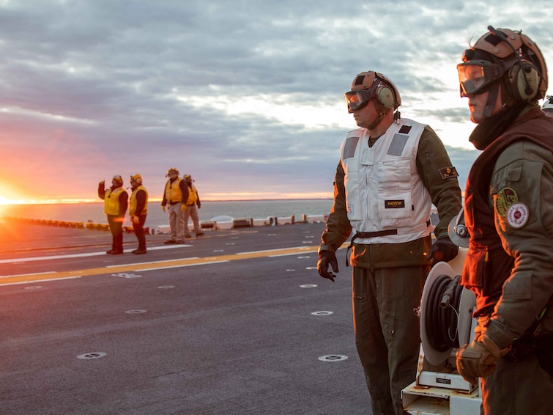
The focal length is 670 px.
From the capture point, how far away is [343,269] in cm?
1383

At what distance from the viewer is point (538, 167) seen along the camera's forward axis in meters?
2.19

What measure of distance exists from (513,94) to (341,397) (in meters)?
3.41

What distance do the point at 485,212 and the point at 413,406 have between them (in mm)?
1335

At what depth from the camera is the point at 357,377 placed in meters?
5.77

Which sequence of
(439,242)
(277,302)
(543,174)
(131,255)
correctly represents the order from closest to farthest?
(543,174) → (439,242) → (277,302) → (131,255)

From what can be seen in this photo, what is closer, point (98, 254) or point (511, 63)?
point (511, 63)

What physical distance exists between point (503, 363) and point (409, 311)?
5.10ft

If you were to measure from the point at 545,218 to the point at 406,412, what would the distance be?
2.02 metres

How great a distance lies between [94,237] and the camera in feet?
82.6

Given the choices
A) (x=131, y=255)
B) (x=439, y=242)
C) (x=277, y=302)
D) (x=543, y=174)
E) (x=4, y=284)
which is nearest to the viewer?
(x=543, y=174)

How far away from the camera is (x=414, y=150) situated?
4.05 m

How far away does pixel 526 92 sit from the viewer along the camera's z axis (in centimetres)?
246

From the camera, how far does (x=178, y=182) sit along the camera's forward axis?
808 inches

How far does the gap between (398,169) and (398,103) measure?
1.53ft

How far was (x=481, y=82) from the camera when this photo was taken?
2.53 metres

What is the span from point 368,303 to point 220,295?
20.9 feet

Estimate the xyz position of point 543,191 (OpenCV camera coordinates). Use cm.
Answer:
(90, -6, 218)

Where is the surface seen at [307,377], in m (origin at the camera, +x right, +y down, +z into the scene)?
(0.28, 1.49, 5.81)

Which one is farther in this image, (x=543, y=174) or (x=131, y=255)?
(x=131, y=255)

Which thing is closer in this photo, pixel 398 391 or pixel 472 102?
pixel 472 102

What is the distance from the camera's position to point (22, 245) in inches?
830

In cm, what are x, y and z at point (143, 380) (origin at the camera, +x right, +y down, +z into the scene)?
(-114, 151, 603)
